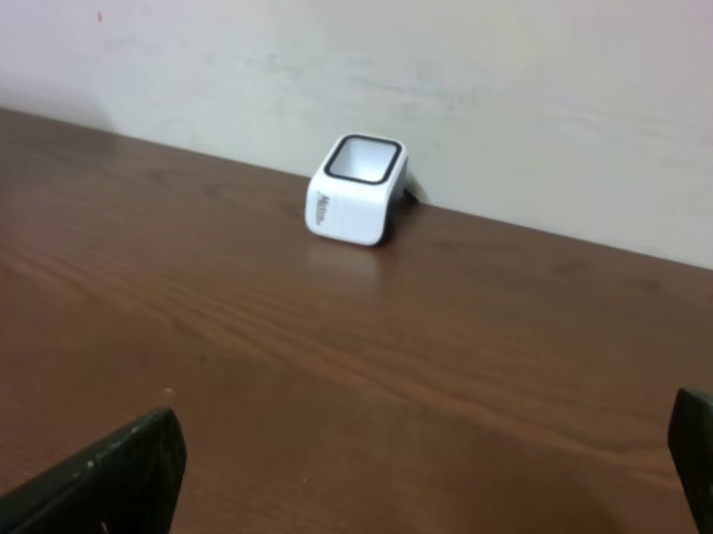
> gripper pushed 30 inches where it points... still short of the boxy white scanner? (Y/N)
N
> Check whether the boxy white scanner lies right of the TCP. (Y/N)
N
